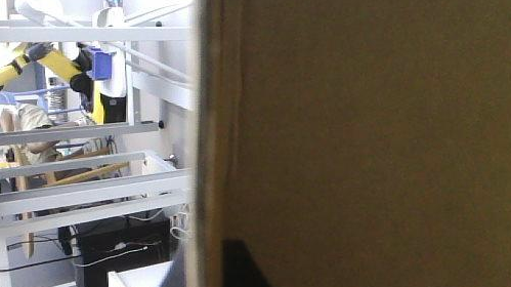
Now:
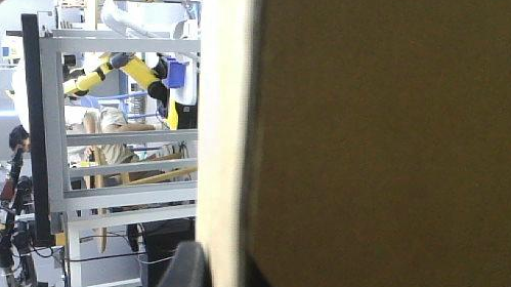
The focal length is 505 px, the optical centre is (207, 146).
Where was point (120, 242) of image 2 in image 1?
[49, 246]
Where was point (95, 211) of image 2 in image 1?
[19, 216]
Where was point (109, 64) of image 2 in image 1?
[25, 56]
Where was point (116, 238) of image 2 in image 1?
[45, 243]
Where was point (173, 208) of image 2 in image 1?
[106, 207]
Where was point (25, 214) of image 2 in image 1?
out of view
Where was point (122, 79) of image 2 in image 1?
[39, 73]
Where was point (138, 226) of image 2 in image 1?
[71, 228]
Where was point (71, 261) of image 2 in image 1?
out of view
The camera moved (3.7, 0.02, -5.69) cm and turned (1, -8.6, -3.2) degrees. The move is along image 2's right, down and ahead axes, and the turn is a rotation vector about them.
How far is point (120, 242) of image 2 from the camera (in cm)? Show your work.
Same point in image 1: (49, 246)
Lens distortion: small
Without the rotation = (49, 246) rotated by (-1, 8.6, 3.2) degrees = (123, 245)
Shift in x = 123 − 120 = 3 px, too small to triangulate
Depth ≈ 241.5 cm
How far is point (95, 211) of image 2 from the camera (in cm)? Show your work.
Same point in image 1: (19, 216)
Lens distortion: small
Without the rotation = (19, 216) rotated by (-1, 8.6, 3.2) degrees = (97, 214)
Shift in y = 214 − 211 = 3 px, too small to triangulate
Depth ≈ 192.3 cm
